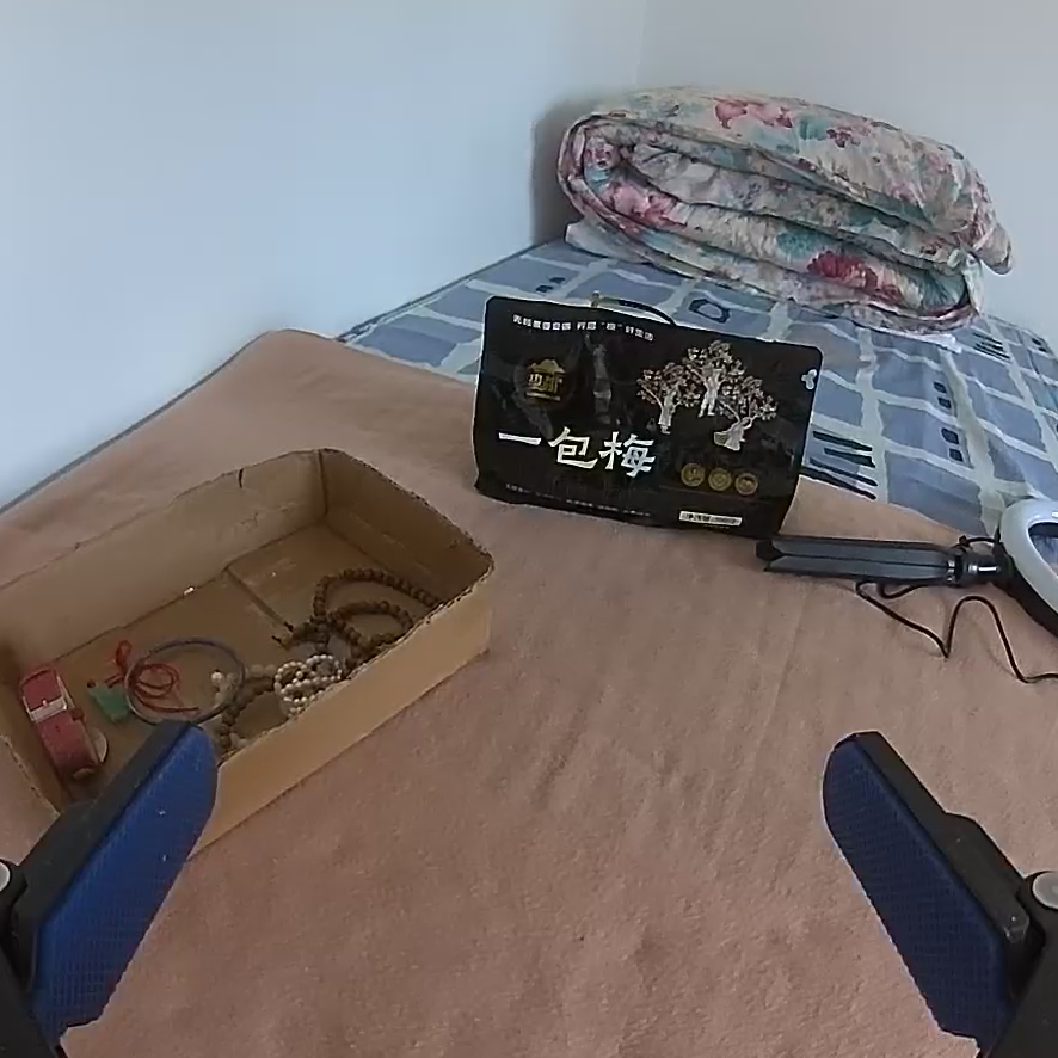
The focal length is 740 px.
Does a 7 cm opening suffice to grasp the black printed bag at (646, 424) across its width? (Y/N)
N

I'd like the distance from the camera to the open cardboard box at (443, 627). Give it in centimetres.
36.4 cm

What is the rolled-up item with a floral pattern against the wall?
A folded quilt or comforter

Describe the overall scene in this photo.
A bed in the corner of a pale-walled room is covered with a pinkish-brown blanket over a blue patterned sheet, with folded floral bedding at the back. On the blanket are a shallow cardboard box of bracelets and other small accessories, a black pouch with Chinese writing, and a black-handled device with a white ring-shaped head and a cord. Two blue-padded gripper fingers reach in from the bottom corners.

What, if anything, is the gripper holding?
The gripper is open and isn't holding anything.

